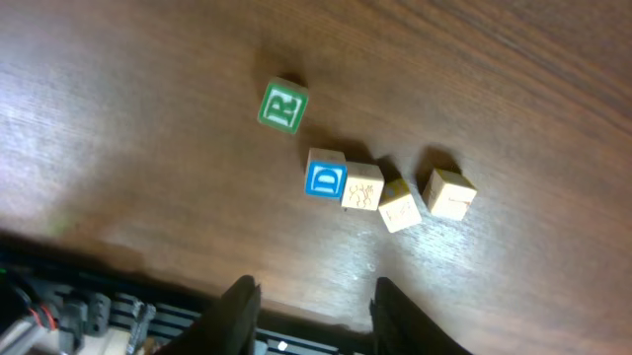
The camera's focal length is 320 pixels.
(1) From where the camera is, is point x=365, y=187 the more distant one compared to point x=317, y=252?
Solution: nope
(2) For this image, determine the depth of point x=68, y=294. Measure in metres.
Solution: Looking through the camera, point x=68, y=294 is about 0.314 meters away.
(3) Tell me the distance from the viewpoint to point x=262, y=334. Measure in metres.
Solution: The estimated depth of point x=262, y=334 from the camera is 0.355 meters.
(4) What is the depth value of point x=585, y=233, in metres?
Solution: Point x=585, y=233 has a depth from the camera of 0.319 meters.
(5) Can you tell how far point x=288, y=163 is from the camera, in metres?
Solution: Point x=288, y=163 has a depth from the camera of 0.282 meters.
(6) How far back from the lens is point x=535, y=232, in metres?
Solution: The camera is separated from point x=535, y=232 by 0.317 meters.
(7) What is the distance between point x=535, y=232 and point x=68, y=294, measured point to point, in metres?
Solution: From point x=535, y=232 to point x=68, y=294 it is 0.468 meters.
